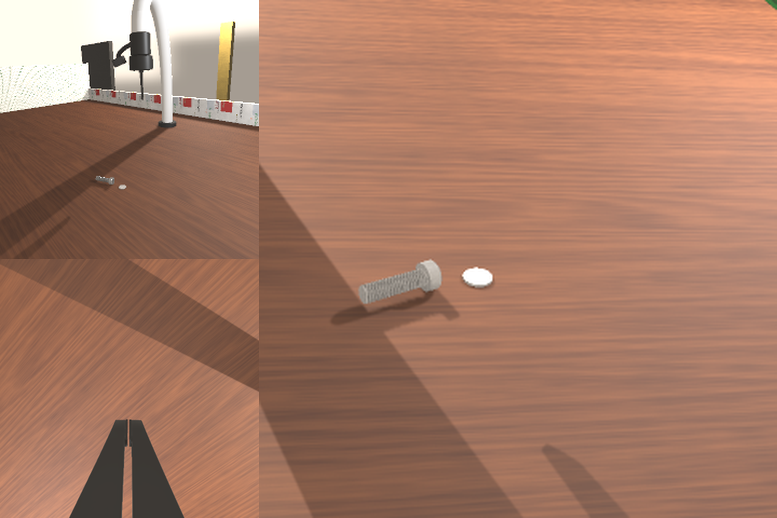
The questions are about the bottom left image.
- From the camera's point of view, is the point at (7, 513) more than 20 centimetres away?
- yes
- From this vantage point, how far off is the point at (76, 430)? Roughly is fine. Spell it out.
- thirty-five centimetres
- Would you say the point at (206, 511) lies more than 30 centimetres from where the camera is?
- yes
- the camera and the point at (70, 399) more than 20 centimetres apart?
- yes
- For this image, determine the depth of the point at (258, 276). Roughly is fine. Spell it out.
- twenty-six centimetres
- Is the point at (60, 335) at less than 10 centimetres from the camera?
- no
